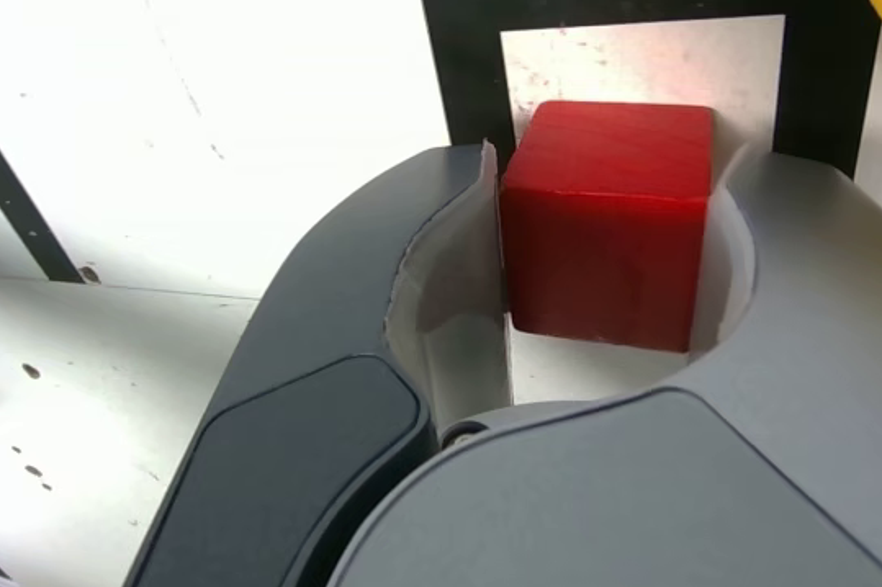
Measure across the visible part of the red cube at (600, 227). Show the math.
Actual size ≈ 5.4 cm
Edges: (586, 339), (616, 103)
Apparent size = √((616 − 586)² + (339 − 103)²) = 238 px
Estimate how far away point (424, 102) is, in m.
0.166
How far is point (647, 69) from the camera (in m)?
0.145
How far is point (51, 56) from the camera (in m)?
0.191
